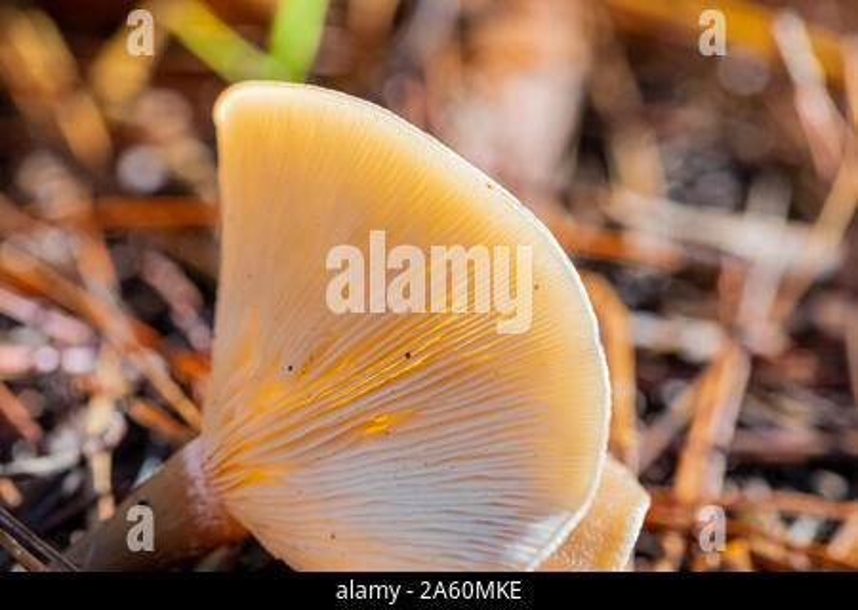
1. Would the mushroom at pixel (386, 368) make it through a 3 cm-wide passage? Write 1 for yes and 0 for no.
0
